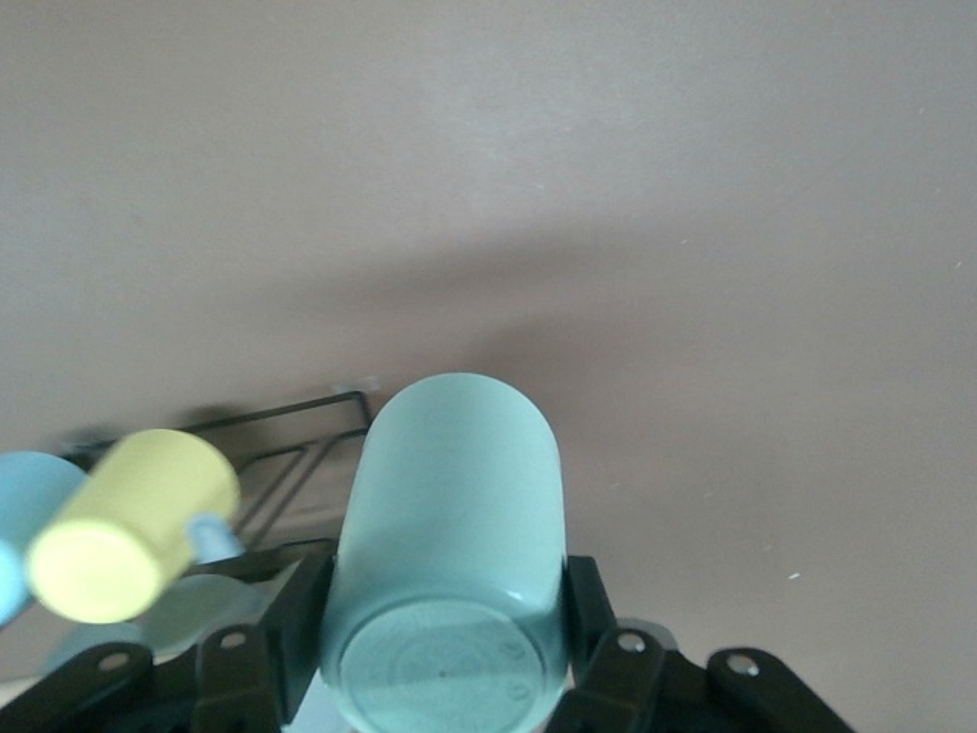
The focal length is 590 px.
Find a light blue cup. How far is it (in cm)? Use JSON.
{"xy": [443, 637], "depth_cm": 12.0}
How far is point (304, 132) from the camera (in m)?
0.36
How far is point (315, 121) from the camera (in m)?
0.36
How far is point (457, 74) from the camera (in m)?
0.35
